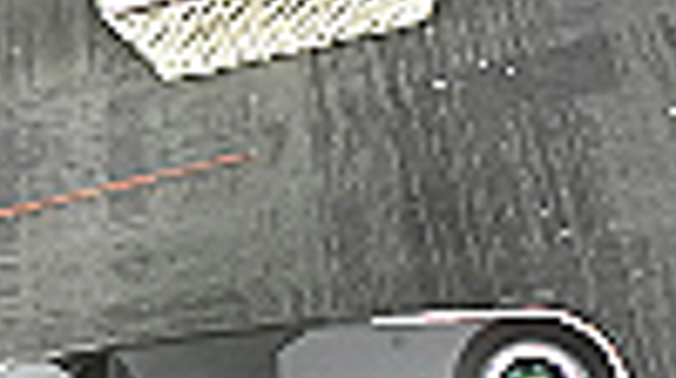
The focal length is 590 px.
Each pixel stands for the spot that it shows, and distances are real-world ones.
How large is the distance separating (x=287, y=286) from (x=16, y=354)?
420 millimetres

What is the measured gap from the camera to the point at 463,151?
0.731 metres

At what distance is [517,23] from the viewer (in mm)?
760

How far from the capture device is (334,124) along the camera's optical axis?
777 millimetres

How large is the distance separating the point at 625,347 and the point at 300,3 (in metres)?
0.516

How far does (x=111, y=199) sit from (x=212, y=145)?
0.172 meters

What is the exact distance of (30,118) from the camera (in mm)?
901

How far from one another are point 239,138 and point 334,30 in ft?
0.614

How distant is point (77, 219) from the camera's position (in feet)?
2.725

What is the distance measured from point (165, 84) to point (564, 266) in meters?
0.581

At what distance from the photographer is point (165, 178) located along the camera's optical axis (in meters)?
0.814

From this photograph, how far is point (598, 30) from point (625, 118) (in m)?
0.111

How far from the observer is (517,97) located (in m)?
0.734

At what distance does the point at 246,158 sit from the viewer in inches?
31.23

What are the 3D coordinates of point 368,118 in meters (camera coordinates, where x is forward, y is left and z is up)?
(0.769, -0.036, 0.089)

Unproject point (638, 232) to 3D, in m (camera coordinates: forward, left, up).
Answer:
(0.665, -0.314, -0.048)

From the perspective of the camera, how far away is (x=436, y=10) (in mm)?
789

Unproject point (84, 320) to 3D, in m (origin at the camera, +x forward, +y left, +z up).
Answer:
(0.784, 0.356, -0.185)
